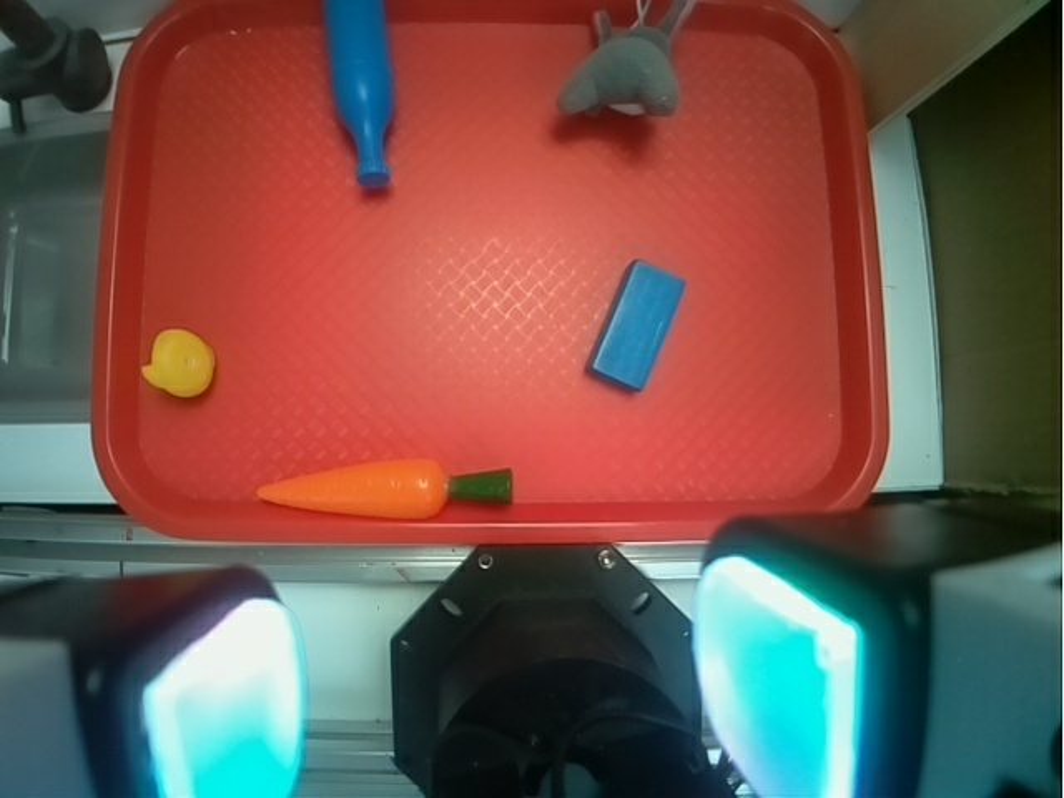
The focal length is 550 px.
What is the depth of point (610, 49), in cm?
23.9
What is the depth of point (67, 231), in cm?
28.0
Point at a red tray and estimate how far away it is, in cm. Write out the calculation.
Location: (484, 333)
Edges: (100, 270), (876, 270)
Size in pixels = 876 − 100 = 776 px
True size ≈ 39.0 cm
Distance from the camera = focal length × true size ÷ size in pixels = 550 × 39.0 ÷ 776 = 27.6 cm
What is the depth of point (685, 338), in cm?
27.4
